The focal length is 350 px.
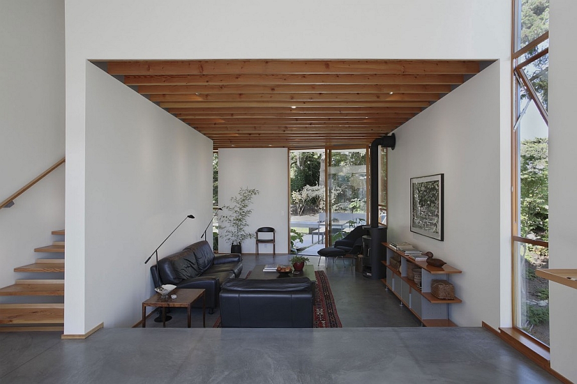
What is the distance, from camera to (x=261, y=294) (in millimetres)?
3566

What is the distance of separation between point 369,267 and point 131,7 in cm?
593

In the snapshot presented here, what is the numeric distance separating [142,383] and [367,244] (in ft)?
17.3

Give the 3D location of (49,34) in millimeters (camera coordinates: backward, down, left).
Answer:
(-4582, -2063, 3124)

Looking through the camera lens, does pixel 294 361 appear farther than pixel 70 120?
No

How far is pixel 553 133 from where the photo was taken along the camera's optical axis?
8.66ft

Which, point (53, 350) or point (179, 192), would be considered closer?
point (53, 350)

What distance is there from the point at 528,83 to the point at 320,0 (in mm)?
2038

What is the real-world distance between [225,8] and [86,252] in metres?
2.69

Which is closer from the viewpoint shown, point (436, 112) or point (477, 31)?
point (477, 31)

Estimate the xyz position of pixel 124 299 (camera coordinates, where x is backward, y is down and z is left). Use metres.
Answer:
(-4.07, 1.25, 1.91)

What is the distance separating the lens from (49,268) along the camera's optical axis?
3949 mm

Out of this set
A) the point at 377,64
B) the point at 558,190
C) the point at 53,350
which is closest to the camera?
the point at 558,190

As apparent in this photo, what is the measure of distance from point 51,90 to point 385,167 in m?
6.32

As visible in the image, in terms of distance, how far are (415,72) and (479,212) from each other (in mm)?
1613

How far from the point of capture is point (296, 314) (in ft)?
11.8

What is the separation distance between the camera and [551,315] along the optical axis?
8.68ft

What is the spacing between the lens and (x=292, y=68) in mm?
3711

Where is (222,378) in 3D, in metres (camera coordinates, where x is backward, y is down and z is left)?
(-2.58, 1.37, 0.48)

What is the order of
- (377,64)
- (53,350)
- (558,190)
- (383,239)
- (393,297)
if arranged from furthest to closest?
1. (383,239)
2. (393,297)
3. (377,64)
4. (53,350)
5. (558,190)

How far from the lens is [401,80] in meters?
4.05

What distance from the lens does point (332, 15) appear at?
3.36 m

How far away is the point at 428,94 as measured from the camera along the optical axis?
470cm
